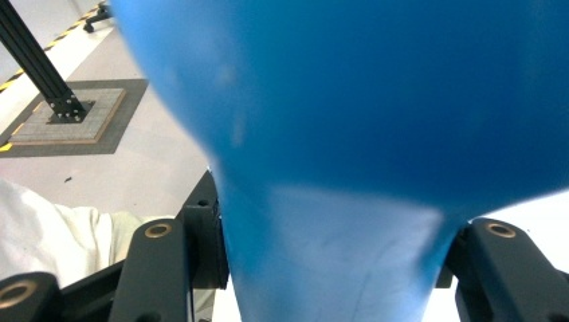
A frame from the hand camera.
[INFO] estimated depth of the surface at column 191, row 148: 1.31 m
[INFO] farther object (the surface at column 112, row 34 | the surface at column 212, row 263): the surface at column 112, row 34
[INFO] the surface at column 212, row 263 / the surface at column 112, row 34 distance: 2.58 m
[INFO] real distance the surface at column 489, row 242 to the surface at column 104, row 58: 2.29 m
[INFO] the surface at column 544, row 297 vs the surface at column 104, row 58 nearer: the surface at column 544, row 297
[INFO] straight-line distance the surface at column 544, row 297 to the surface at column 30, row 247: 0.41 m
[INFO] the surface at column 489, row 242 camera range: 0.07 m
